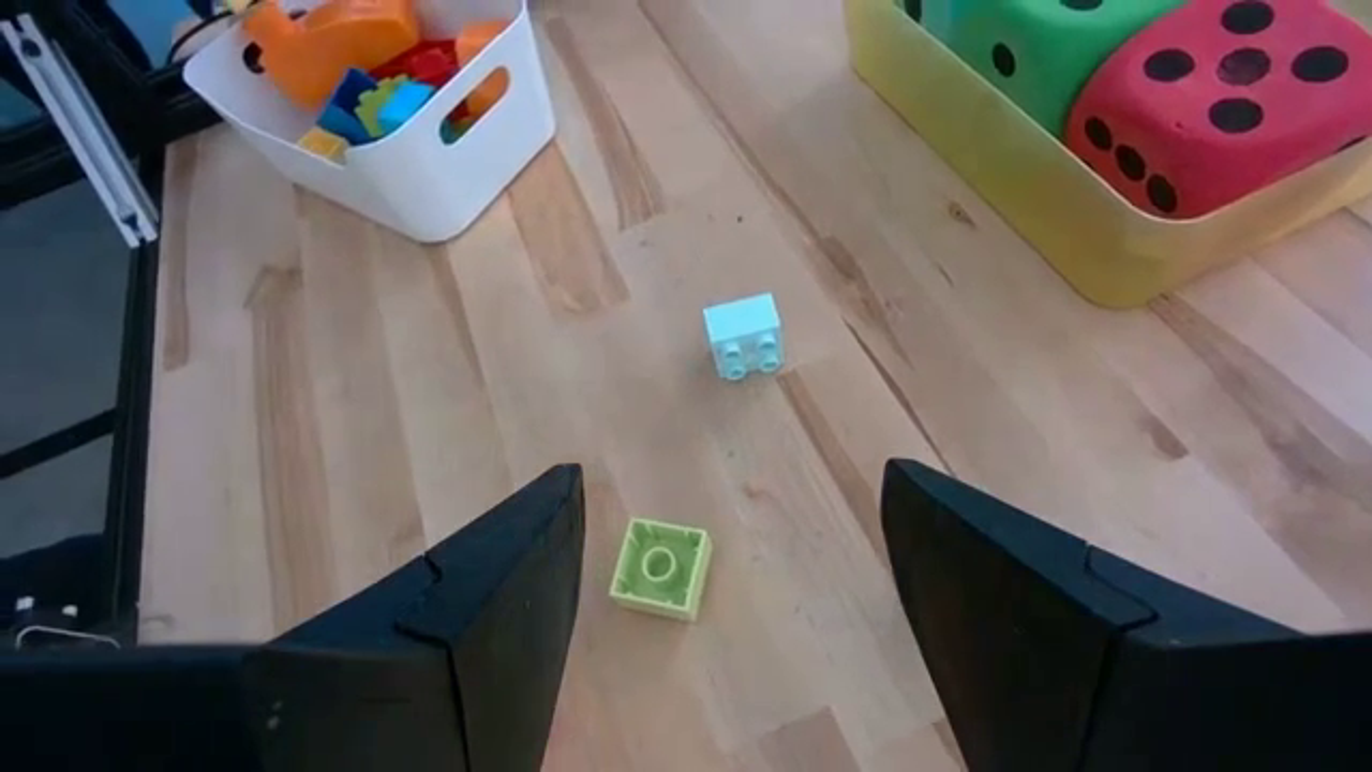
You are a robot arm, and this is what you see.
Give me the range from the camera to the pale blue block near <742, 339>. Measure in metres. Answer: 0.310 m.
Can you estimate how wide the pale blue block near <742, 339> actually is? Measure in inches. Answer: 1.3 in.
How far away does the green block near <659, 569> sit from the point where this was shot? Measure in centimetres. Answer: 27.4 cm.
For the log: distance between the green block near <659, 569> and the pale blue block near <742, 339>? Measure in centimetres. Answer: 10.5 cm.
